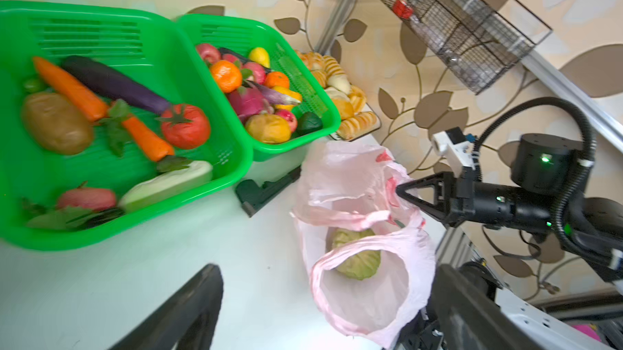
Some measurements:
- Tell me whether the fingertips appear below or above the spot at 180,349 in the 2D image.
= above
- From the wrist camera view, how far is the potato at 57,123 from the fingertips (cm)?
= 43.8
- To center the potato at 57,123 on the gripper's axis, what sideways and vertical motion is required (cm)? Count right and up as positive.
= (-36.8, -2.5)
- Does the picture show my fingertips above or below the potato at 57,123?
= below
